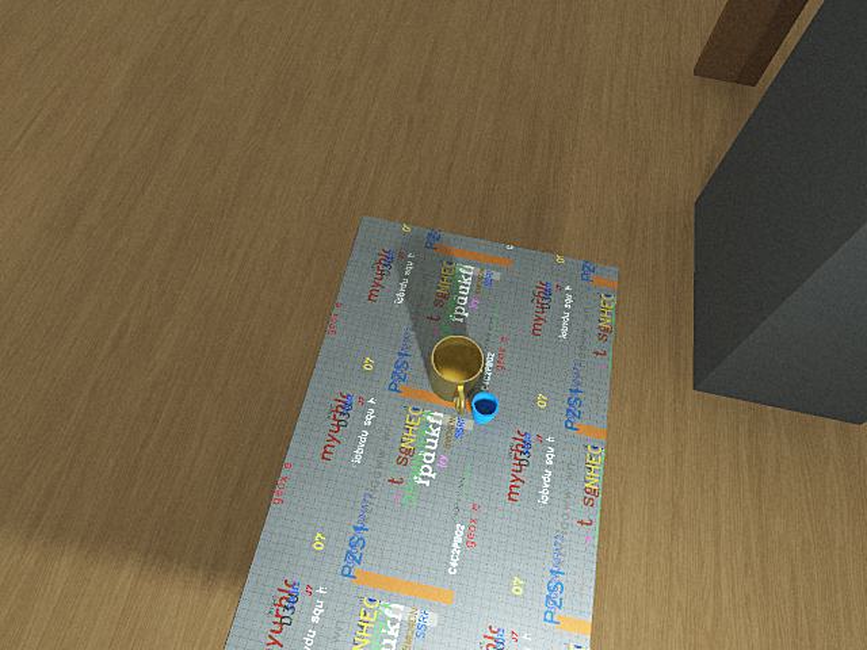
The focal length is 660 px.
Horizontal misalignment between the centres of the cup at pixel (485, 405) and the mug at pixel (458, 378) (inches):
3.2 inches
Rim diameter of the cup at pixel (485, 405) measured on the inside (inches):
1.5 inches
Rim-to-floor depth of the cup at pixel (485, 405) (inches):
1.7 inches
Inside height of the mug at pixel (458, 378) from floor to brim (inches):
3.5 inches
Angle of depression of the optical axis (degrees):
61 degrees
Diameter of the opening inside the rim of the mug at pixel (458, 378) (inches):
3.3 inches
